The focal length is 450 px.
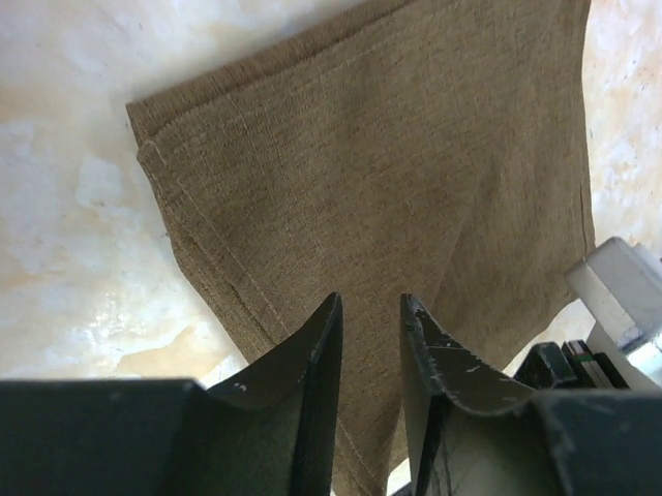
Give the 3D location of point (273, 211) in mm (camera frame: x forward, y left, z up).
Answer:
(182, 22, 15)

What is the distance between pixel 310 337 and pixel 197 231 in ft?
0.271

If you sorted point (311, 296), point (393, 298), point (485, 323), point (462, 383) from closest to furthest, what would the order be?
point (462, 383)
point (311, 296)
point (393, 298)
point (485, 323)

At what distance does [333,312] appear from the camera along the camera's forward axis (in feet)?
0.414

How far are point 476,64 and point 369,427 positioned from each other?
0.622 ft

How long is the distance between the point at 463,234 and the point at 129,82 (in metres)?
0.171

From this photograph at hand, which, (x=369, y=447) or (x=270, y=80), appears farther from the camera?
(x=369, y=447)

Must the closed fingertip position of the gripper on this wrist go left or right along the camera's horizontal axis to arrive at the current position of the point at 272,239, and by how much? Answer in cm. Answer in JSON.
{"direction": "left", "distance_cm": 3.7}

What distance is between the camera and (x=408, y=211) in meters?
0.214

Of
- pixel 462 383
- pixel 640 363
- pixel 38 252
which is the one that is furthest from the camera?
pixel 38 252

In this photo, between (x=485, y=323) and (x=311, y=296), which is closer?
(x=311, y=296)

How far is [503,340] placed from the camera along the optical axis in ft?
0.954

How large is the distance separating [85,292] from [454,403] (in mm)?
150

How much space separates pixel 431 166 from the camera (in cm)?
21.2

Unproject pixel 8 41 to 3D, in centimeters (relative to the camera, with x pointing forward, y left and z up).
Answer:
(13.7, 9.3, 6.0)

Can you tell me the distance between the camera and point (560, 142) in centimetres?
25.9

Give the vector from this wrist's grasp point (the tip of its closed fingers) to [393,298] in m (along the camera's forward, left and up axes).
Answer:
(0.075, -0.018, -0.006)

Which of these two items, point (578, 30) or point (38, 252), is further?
point (578, 30)

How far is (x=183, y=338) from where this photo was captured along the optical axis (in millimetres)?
191

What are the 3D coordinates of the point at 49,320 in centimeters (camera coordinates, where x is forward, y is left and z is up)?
(16.5, 9.8, -2.6)

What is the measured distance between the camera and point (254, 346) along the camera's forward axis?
0.195 meters

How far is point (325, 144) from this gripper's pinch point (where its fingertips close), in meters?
0.071

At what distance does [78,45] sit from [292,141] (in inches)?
2.87

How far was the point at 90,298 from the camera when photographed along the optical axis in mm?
169

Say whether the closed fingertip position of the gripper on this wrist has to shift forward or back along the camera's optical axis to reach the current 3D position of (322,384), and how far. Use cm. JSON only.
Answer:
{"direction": "back", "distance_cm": 5.5}

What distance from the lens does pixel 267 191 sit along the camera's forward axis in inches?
6.98

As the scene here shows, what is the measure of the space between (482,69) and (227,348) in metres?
0.177
